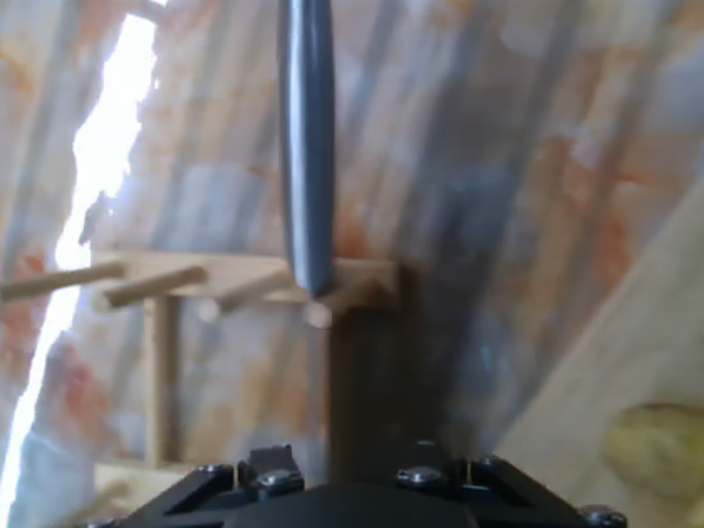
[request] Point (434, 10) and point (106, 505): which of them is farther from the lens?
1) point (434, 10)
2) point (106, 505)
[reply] 2) point (106, 505)
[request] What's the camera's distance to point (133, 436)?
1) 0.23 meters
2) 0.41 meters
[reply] 2) 0.41 meters
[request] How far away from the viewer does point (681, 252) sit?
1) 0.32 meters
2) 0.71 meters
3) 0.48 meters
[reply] 1) 0.32 meters
